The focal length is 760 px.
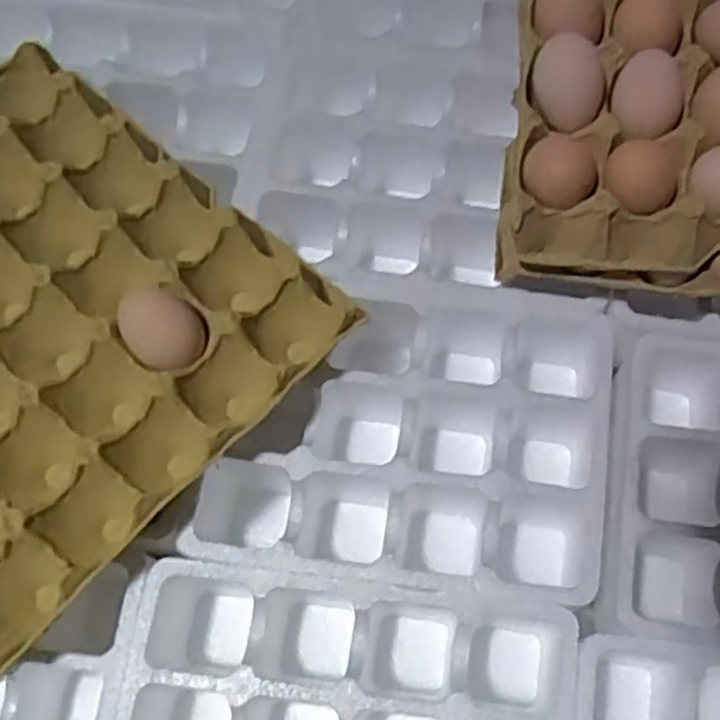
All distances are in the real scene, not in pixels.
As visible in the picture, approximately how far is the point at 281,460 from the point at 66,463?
0.407ft

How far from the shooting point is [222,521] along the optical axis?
1.625 feet

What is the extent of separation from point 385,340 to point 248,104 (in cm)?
19.5

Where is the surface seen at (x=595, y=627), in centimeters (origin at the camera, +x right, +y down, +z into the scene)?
(13.1, 14.9, 39.9)

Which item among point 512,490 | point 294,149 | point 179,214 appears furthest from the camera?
point 294,149

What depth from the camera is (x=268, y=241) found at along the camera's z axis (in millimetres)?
491

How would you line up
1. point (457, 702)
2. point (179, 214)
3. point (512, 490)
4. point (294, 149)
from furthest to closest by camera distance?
point (294, 149)
point (179, 214)
point (512, 490)
point (457, 702)

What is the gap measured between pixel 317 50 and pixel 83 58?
171mm

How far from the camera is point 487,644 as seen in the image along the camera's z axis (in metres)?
0.457

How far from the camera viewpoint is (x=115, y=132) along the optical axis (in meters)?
0.505

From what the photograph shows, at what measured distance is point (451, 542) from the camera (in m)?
0.488

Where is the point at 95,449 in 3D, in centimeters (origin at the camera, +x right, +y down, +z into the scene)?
(-13.8, 5.0, 41.8)

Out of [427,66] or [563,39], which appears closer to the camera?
[563,39]

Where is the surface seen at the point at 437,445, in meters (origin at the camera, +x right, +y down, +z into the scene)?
(0.055, 0.061, 0.522)

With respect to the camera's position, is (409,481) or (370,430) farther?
(370,430)

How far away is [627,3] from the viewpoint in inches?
18.18

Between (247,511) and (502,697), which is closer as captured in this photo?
(502,697)

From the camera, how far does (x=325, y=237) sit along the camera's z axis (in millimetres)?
570

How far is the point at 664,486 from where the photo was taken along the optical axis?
0.485 metres

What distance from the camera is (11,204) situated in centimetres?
53.1

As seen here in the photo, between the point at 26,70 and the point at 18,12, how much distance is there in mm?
99

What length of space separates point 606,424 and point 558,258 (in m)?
0.103

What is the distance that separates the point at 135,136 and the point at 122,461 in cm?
21.3
